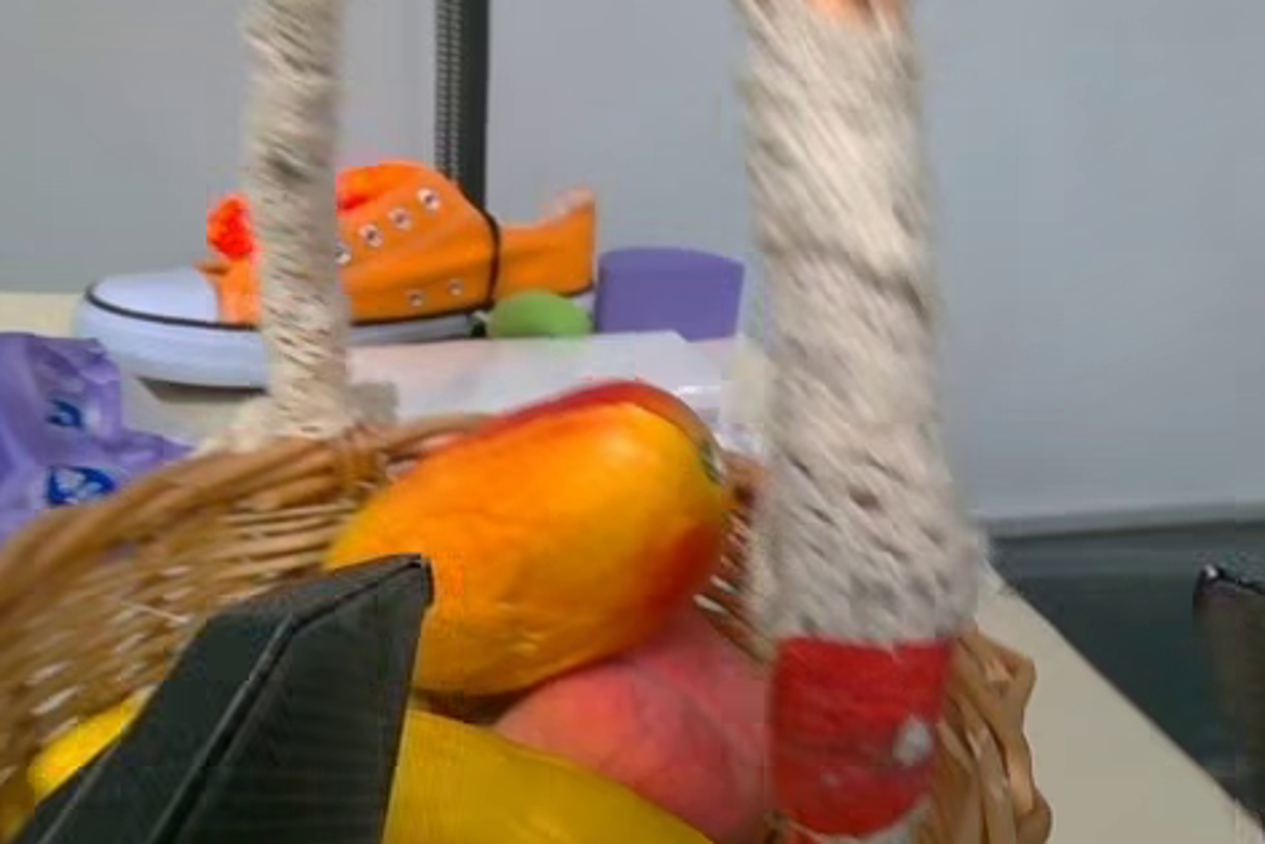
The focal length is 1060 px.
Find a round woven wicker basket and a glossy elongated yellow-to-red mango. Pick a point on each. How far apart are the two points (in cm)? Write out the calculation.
Round woven wicker basket: at (81, 612), depth ≈ 22.6 cm
Glossy elongated yellow-to-red mango: at (569, 523), depth ≈ 21.1 cm
Gap in the image plane ≈ 10.9 cm
Depth gap = 22.6 - 21.1 = 1.5 cm
Distance = √(gap in the image plane² + depth gap²) = √(10.9² + 1.5²) = 11.0 cm
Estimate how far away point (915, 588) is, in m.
0.10
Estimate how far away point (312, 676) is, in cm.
7.4
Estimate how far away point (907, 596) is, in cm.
9.9
